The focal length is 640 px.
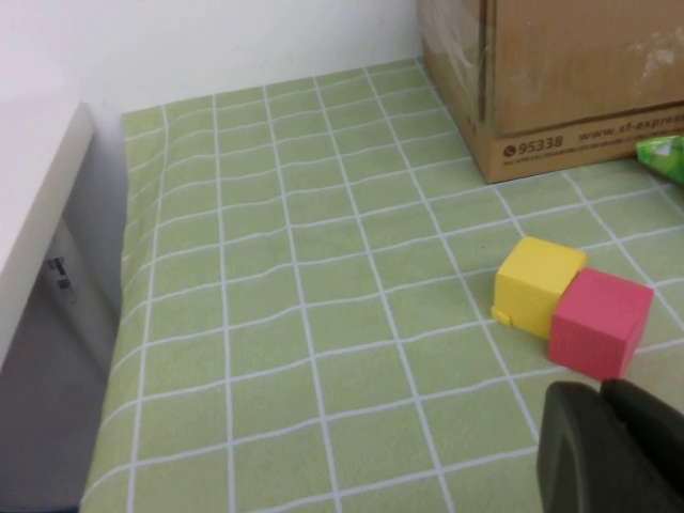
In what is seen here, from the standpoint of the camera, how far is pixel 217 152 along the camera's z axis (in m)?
0.562

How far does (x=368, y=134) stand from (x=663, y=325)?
0.940 feet

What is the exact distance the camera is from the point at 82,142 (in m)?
0.614

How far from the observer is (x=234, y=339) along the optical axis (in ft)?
1.283

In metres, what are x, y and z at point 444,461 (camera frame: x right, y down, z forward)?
(0.051, 0.094, 0.311)

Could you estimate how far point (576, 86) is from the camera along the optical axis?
16.32 inches

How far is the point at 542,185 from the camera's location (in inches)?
18.14

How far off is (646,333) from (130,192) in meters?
0.418

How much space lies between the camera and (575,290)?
12.99 inches

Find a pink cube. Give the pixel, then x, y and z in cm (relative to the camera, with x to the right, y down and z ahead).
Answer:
(596,321), at (12.5, 2.6, 31.4)

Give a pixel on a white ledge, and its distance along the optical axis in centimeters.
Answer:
[31,202], 50.2 centimeters

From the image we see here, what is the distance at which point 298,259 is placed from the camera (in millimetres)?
439

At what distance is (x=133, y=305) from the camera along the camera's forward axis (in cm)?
43.6

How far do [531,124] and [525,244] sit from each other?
0.361ft

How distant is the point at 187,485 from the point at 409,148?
318 millimetres

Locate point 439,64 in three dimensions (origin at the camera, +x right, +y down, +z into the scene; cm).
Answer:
(8.6, -17.2, 55.3)

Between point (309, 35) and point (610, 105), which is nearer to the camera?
point (610, 105)

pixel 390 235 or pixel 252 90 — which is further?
pixel 252 90

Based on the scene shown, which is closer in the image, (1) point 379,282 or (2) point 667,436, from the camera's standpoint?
(2) point 667,436
